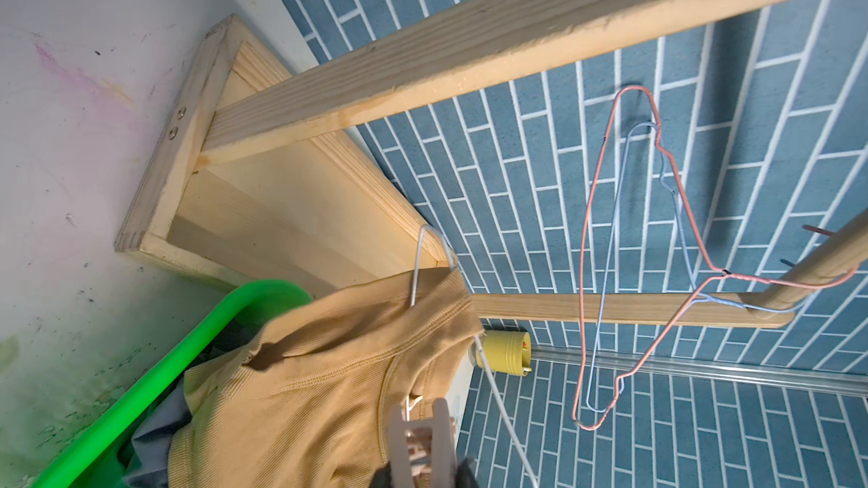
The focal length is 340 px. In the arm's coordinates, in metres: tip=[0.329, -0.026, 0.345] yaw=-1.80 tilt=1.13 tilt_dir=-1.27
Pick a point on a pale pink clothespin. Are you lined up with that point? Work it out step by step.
Pale pink clothespin: at (420, 453)
Spot straight below the gripper: (41, 357)
Gap right in the picture ≈ -0.007 m, after correcting for the viewing angle (in raw pixels, the point is right of the landing spot)
Gap up in the picture ≈ 0.009 m, after correcting for the viewing angle (in raw pixels, the point is below the landing spot)
Picture right, in the arm's axes = (cos(yaw), sin(yaw)) = (cos(-1.80), sin(-1.80)) = (-0.227, -0.974)
Picture up, in the arm's axes = (-sin(yaw), cos(yaw)) = (0.974, -0.227)
Move = gap right * picture right + gap up * picture up = -0.007 * (-0.227, -0.974) + 0.009 * (0.974, -0.227) = (0.010, 0.005) m
Goal = tip + move = (0.329, -0.026) + (0.010, 0.005) = (0.339, -0.021) m
Length of the move = sqrt(0.010^2 + 0.005^2) = 0.011 m
Lined up (within 0.02 m)? 0.011 < 0.02, so yes
